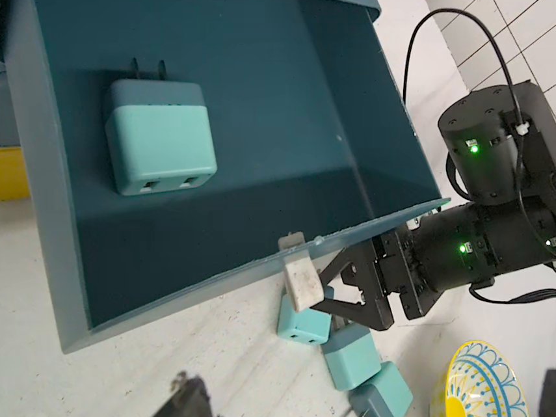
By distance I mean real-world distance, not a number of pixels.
| the point at column 372, row 88 → the point at column 283, row 386 length | 9.7 inches |
| the point at column 488, row 229 → the point at column 47, row 112 length | 9.6 inches |
| the point at column 66, row 369 → the point at column 101, row 72 length | 7.6 inches |
| measured depth of the point at column 488, row 229 | 10.7 inches |
| estimated depth of the point at column 101, row 72 | 8.7 inches |
| measured depth of the point at column 66, row 369 | 12.9 inches |
| shallower of the point at column 283, row 386 and the point at column 372, row 88 | The point at column 372, row 88 |
